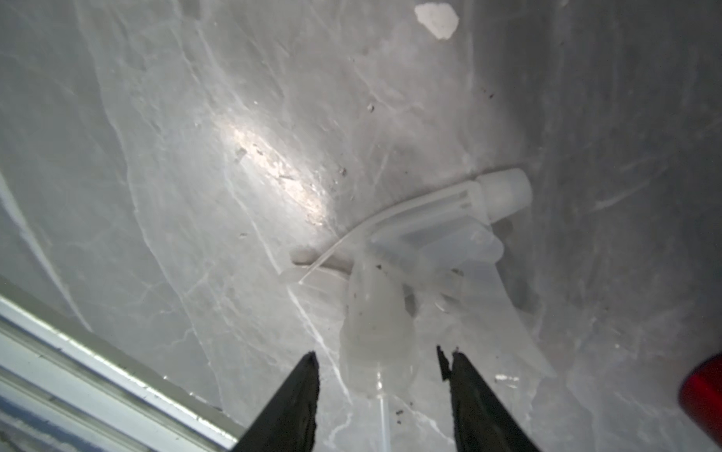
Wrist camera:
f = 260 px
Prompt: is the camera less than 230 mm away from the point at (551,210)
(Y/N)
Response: Y

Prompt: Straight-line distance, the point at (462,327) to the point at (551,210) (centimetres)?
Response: 5.9

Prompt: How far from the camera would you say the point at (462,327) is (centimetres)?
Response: 11.6

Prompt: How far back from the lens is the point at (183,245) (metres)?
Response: 0.109

